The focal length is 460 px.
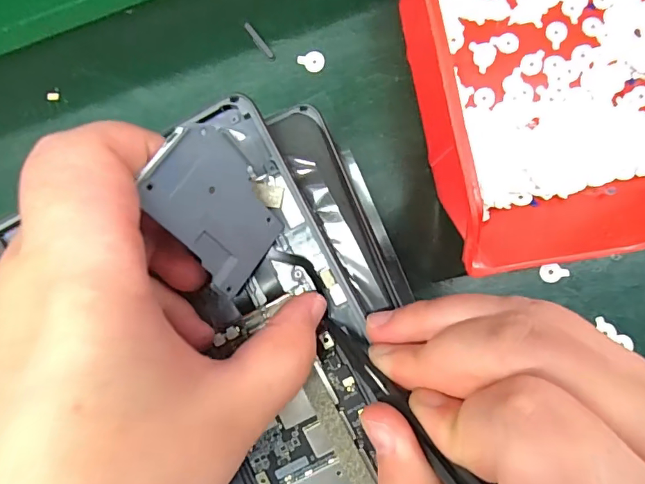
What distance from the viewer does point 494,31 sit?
205 mm

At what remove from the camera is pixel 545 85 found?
0.202m

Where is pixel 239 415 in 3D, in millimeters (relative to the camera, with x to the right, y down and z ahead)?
(-21, 44, 116)

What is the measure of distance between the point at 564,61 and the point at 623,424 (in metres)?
0.163

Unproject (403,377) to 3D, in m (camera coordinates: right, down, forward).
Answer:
(0.023, 0.038, 0.130)

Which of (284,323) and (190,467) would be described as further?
(284,323)

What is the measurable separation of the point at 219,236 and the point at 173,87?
4.41 inches

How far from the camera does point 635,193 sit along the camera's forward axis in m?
0.188

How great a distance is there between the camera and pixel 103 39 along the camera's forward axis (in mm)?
216

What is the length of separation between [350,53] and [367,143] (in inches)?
1.69

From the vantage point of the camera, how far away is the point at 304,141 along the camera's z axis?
0.541 ft

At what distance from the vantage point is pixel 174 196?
13.1 centimetres

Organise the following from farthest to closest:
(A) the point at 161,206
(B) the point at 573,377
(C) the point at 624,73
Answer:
1. (C) the point at 624,73
2. (A) the point at 161,206
3. (B) the point at 573,377

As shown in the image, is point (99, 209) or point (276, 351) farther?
point (276, 351)

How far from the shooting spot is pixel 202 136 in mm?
132

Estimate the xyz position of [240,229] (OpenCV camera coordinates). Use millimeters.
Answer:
(-27, -4, 150)

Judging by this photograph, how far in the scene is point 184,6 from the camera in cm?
22.0

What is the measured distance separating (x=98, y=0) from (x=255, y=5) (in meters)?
0.085

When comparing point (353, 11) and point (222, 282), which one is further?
point (353, 11)

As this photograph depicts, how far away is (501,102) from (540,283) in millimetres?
82

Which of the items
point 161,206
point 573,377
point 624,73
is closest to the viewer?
point 573,377

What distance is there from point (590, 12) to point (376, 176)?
11.8 centimetres

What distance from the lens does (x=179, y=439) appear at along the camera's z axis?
0.336 feet
